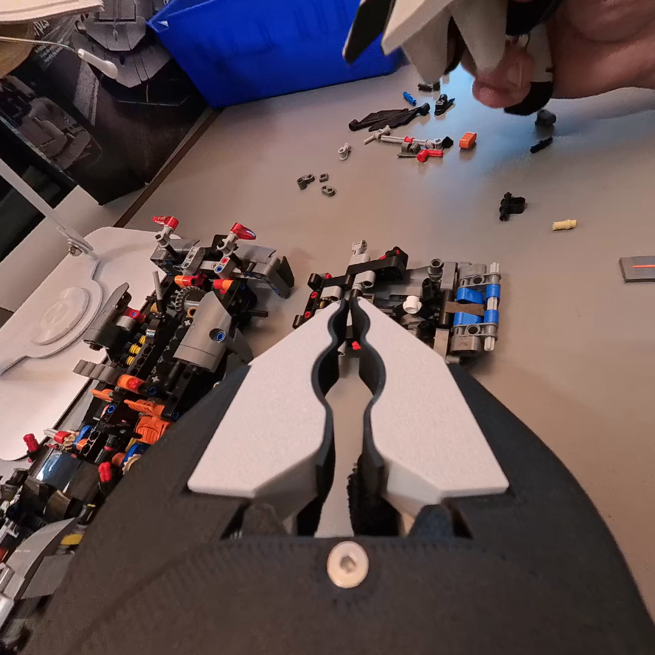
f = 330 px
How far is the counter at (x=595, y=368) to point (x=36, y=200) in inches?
Best guess: 16.8 in.
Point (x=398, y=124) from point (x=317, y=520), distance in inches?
Approximately 13.4 in.
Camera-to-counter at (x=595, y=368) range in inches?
Approximately 6.2 in.
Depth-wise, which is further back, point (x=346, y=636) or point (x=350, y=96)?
Point (x=350, y=96), I'd say.
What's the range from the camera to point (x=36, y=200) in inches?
Its depth is about 11.9 in.
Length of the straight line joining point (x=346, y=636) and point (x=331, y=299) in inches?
Roughly 7.5 in.
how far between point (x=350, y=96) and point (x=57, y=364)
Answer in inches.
My estimate is 15.8 in.
